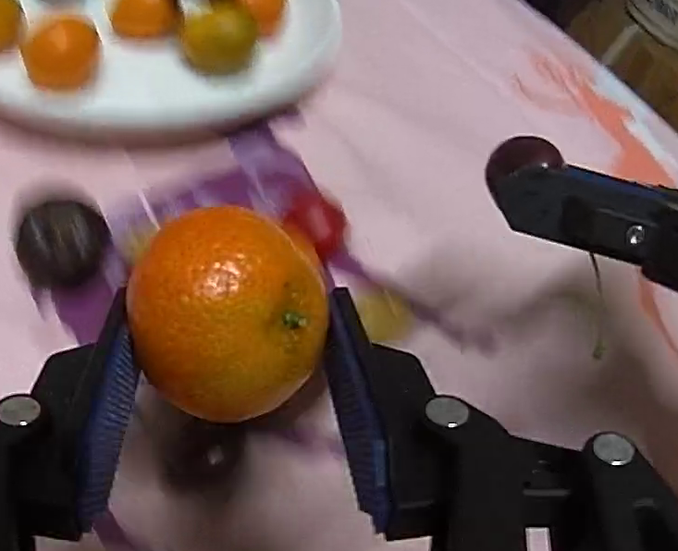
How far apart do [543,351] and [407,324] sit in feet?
0.228

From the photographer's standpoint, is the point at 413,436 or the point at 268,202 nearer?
the point at 413,436

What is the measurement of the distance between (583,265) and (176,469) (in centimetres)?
22.8

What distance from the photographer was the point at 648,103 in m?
1.095

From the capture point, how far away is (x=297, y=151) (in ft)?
0.901

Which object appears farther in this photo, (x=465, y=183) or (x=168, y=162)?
(x=465, y=183)

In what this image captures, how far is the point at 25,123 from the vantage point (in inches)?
8.85

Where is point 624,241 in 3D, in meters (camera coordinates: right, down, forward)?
(0.075, -0.005, 0.136)

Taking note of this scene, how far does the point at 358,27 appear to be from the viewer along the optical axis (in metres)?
0.353

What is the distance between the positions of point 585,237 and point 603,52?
1.217 metres

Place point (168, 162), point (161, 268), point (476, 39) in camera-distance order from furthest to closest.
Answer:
point (476, 39) > point (168, 162) > point (161, 268)

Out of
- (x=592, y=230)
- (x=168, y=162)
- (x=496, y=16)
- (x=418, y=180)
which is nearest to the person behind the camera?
(x=592, y=230)

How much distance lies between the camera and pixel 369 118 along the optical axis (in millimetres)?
304

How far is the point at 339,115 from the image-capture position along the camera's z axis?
0.298 meters

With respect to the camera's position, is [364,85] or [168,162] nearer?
[168,162]

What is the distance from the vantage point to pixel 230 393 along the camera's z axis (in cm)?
10.2

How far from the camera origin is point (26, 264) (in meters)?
0.179

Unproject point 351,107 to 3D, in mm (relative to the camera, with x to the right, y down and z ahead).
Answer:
(8, -91, 304)

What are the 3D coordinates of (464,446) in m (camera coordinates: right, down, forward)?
(0.019, 0.025, 0.079)

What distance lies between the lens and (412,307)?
0.247m

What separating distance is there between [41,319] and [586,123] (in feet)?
1.201

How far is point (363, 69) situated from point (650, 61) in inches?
41.35

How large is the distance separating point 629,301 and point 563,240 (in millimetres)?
175
